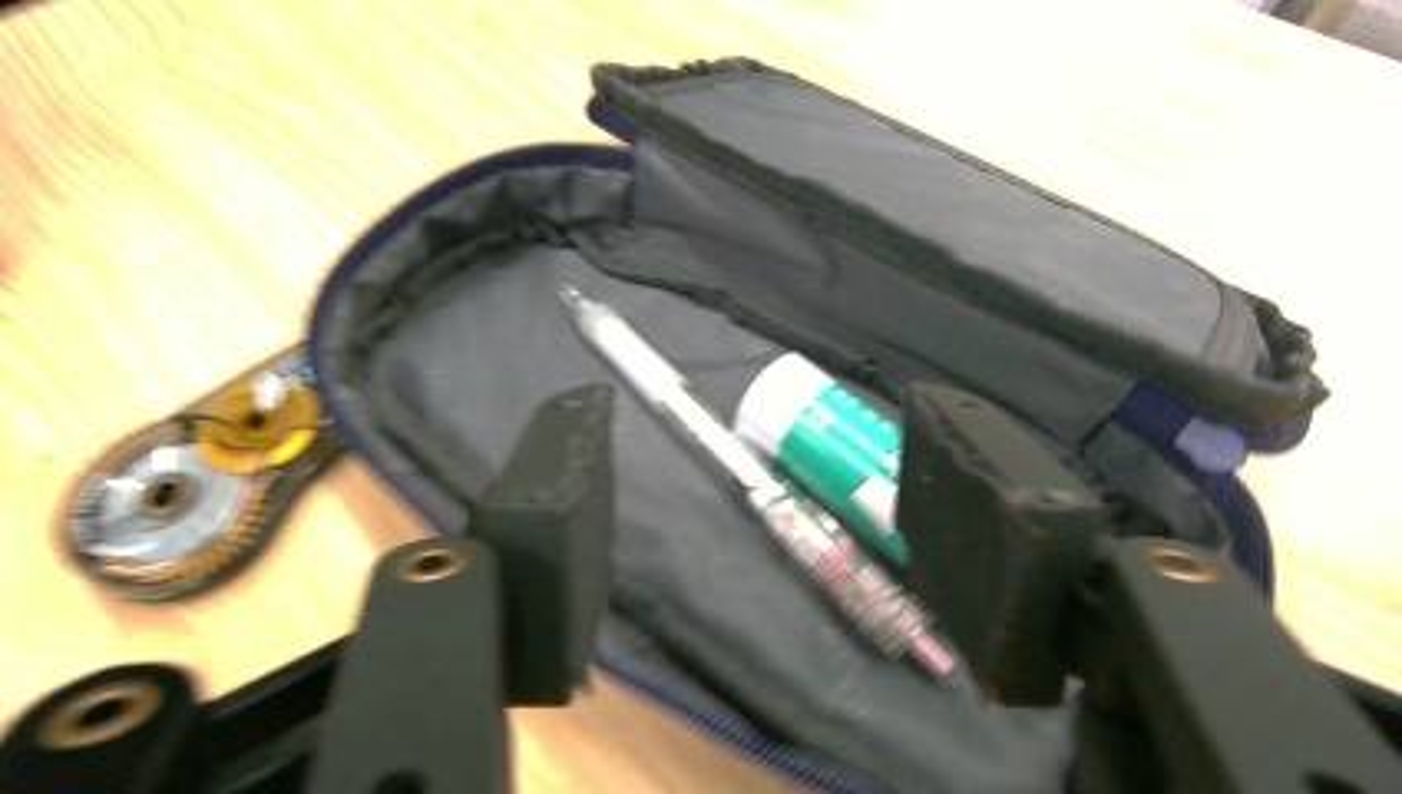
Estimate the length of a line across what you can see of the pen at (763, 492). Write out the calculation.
Real span ≈ 14.9 cm
Endpoints: (560, 289), (943, 673)
Apparent span = √((943 − 560)² + (673 − 289)²) = 542 px
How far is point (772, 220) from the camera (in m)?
0.200
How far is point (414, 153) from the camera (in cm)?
27.5
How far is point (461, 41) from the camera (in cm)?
31.8
